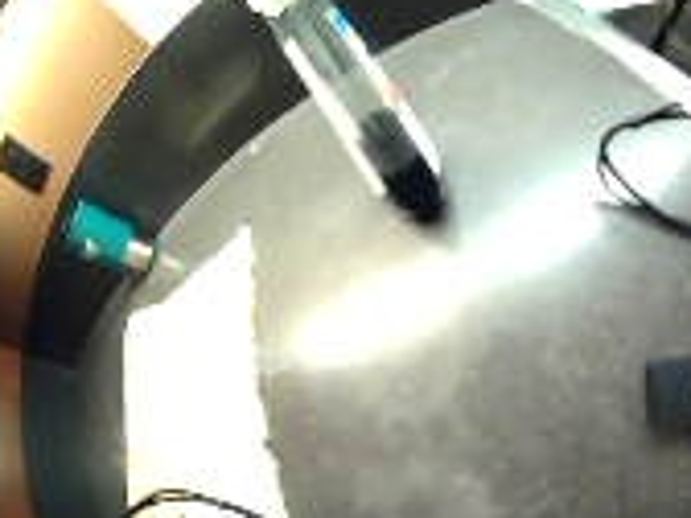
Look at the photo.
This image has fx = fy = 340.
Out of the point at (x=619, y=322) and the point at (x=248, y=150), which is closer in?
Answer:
In this photo, of the point at (x=619, y=322) and the point at (x=248, y=150), the one closer to the camera is the point at (x=619, y=322).
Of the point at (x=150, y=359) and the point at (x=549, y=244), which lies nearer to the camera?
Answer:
Comparing the point at (x=150, y=359) with the point at (x=549, y=244), the nearer to the camera is the point at (x=549, y=244).
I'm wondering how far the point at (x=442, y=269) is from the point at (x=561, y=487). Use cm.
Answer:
The real-world distance between the point at (x=561, y=487) and the point at (x=442, y=269) is approximately 16.9 centimeters.
